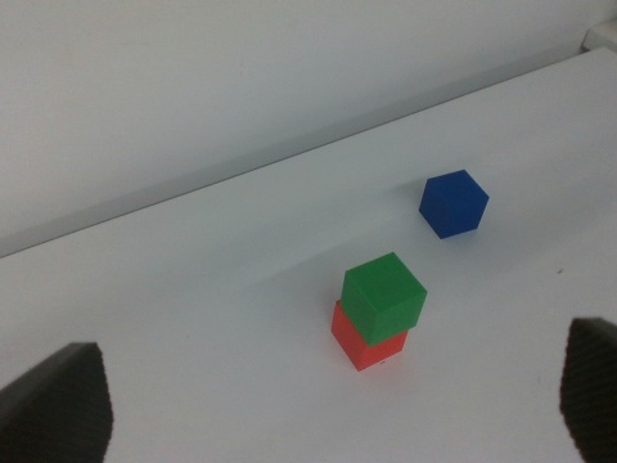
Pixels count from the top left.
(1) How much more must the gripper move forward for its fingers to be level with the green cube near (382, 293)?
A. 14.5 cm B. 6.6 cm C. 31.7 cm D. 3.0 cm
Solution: C
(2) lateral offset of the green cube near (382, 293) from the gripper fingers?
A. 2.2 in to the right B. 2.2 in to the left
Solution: A
